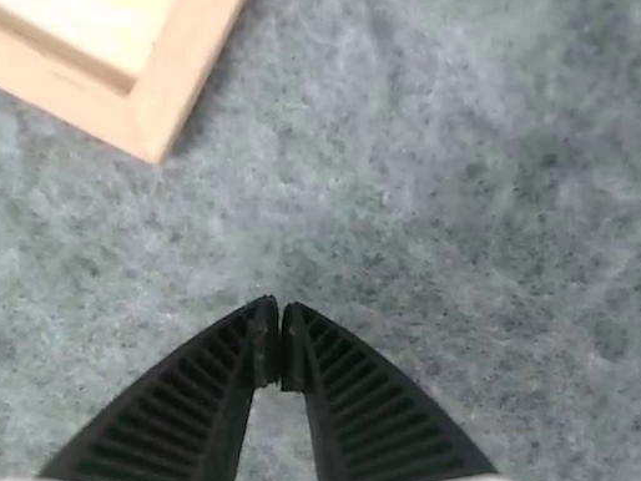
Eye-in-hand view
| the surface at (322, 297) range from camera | 13.4 cm |
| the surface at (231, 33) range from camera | 11.8 cm |
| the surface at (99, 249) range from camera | 12.6 cm |
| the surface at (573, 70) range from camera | 12.8 cm |
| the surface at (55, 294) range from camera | 12.7 cm |
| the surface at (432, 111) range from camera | 12.7 cm |
